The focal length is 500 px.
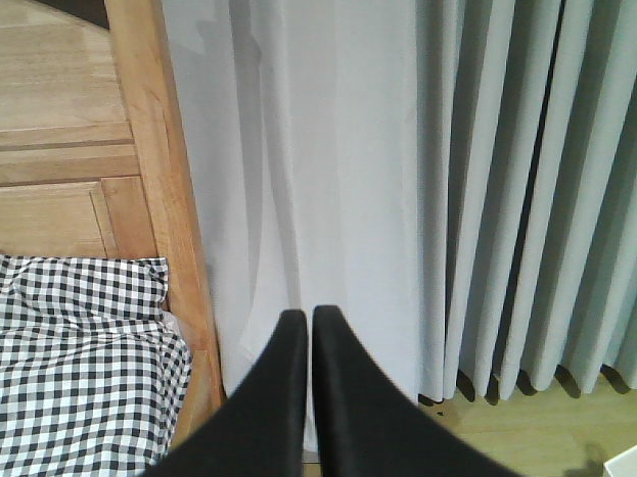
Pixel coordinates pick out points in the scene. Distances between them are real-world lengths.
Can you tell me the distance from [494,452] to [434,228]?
561mm

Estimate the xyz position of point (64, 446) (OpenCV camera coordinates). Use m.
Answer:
(-0.303, 0.249, 0.614)

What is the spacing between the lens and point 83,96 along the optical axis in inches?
28.62

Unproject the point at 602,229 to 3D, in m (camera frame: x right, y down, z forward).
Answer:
(0.636, -0.022, 1.160)

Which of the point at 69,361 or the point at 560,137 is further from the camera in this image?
the point at 560,137

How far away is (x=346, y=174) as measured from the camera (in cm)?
91.0

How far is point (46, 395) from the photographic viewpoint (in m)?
0.660

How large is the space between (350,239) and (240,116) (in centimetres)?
30.3

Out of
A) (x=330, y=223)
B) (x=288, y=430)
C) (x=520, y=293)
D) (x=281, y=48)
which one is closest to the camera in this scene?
(x=288, y=430)

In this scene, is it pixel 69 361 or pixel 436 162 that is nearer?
pixel 69 361

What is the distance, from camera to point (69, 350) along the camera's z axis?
72.0cm

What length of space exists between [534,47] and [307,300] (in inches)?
24.20

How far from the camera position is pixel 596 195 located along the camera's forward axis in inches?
42.13

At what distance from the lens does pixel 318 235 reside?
0.921m

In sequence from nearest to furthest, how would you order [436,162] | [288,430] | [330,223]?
[288,430] < [330,223] < [436,162]

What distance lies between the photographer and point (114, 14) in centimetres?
66.9

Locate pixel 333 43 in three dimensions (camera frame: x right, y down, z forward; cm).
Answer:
(2.5, -32.0, 81.9)

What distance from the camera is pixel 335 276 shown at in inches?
38.45

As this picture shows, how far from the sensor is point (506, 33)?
89.1 centimetres

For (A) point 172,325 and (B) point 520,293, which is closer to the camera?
(A) point 172,325

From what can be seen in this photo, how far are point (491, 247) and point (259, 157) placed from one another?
1.858 ft

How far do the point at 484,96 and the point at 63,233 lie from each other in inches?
30.53

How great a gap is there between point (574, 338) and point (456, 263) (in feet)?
1.467
